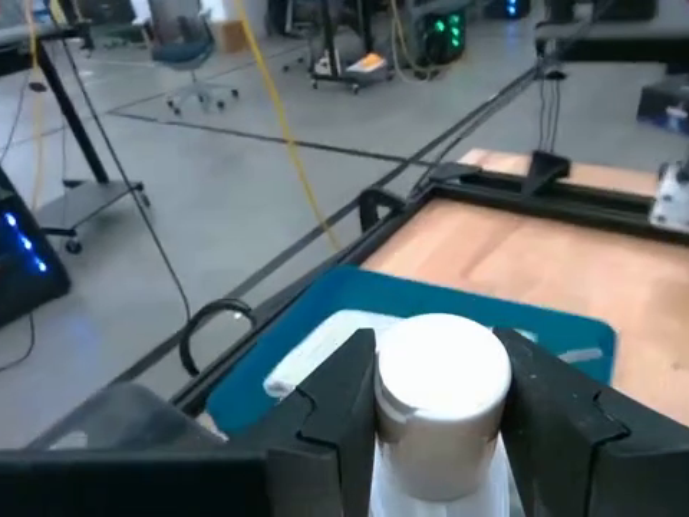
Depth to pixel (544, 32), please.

872 millimetres

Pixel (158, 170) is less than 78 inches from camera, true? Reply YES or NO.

NO

